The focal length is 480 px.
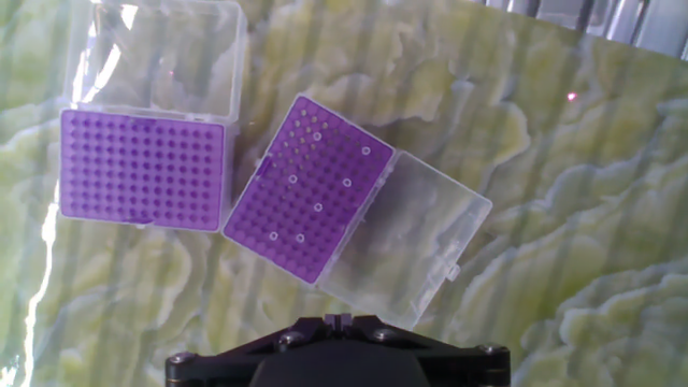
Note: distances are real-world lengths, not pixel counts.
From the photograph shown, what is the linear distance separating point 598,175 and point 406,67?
0.175 metres

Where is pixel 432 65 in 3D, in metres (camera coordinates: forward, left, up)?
(0.381, -0.067, 0.097)

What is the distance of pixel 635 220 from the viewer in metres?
0.393

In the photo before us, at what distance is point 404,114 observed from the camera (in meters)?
0.388

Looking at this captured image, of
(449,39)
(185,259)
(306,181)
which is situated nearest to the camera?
(306,181)

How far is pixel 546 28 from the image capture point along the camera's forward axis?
1.229 feet

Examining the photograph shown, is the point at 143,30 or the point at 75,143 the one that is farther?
the point at 143,30

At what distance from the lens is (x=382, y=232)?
1.317ft

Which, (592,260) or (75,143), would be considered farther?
(592,260)

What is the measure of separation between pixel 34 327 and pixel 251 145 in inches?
9.95

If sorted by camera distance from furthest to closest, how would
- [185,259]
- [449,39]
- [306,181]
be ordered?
1. [185,259]
2. [449,39]
3. [306,181]

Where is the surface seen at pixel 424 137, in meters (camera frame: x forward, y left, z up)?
(0.390, -0.062, 0.042)

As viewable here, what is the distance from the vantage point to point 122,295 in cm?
42.0

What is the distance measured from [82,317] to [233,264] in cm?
14.3

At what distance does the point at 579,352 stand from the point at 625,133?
184mm

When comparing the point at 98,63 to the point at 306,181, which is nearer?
the point at 306,181

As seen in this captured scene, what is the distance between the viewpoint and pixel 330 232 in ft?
1.179

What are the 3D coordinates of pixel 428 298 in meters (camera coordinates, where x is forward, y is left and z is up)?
(0.408, -0.068, -0.092)

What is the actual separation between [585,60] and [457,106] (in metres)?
0.103

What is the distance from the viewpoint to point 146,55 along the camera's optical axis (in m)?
0.388

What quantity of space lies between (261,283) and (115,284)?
0.126 meters

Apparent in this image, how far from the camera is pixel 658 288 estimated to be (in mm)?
400

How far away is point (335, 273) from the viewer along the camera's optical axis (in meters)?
0.408
